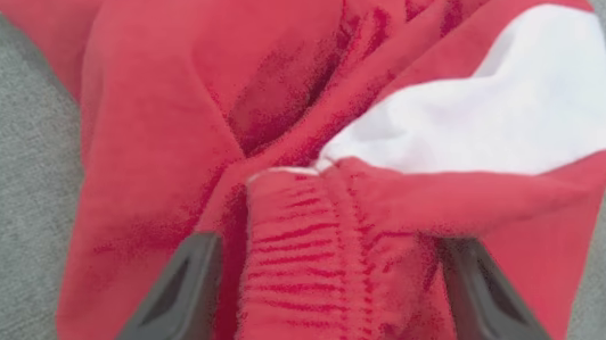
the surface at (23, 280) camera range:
15 cm
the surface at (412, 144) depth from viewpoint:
12 cm
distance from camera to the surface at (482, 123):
12 cm
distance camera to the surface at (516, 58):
13 cm
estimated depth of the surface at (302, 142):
13 cm
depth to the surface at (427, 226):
10 cm
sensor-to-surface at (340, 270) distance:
10 cm
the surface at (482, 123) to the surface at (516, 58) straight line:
2 cm
